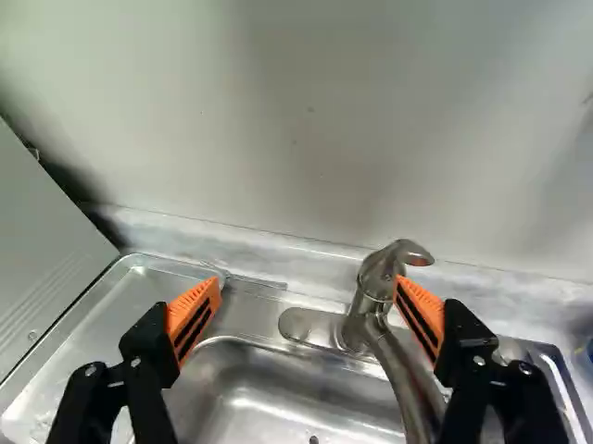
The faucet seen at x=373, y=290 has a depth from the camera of 0.232 m.
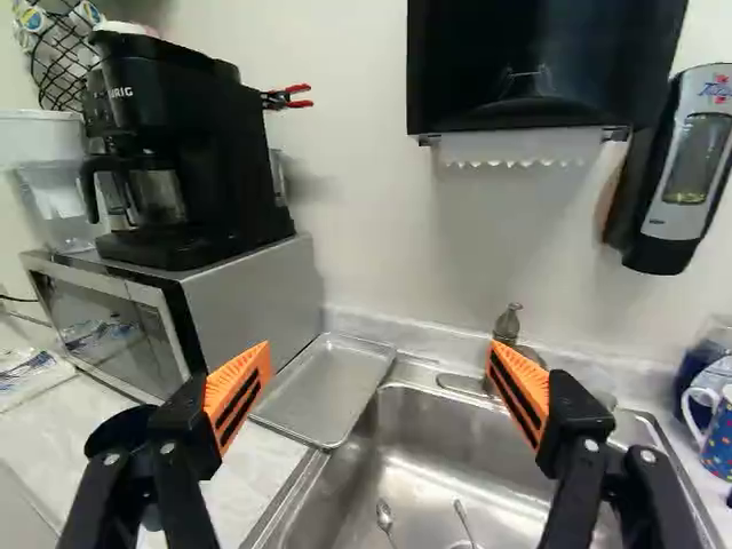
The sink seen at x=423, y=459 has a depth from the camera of 0.662 m.
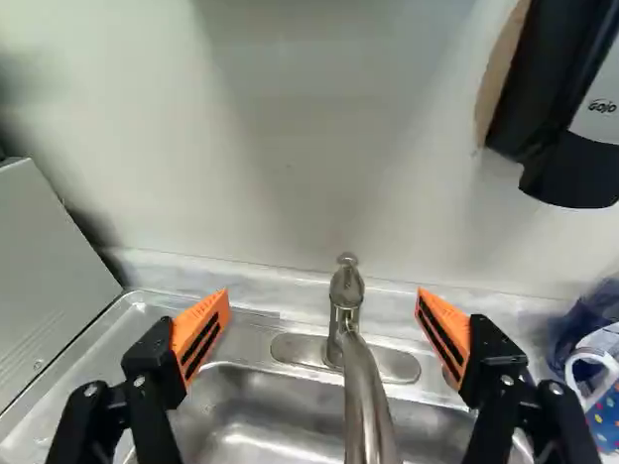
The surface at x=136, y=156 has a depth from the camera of 0.397 m.
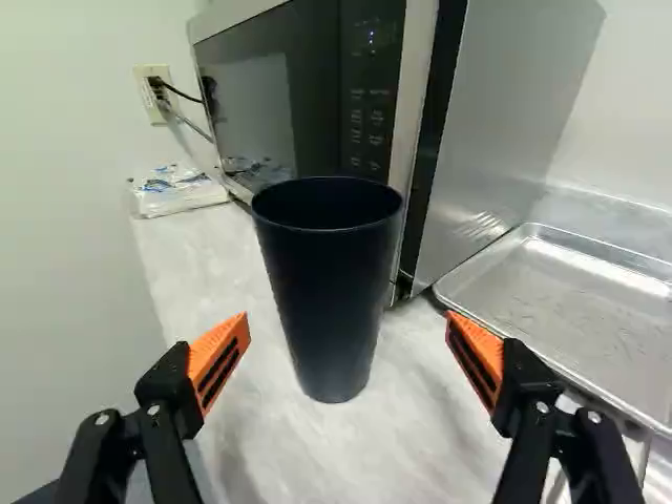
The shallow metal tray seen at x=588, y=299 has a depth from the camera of 0.321 m.
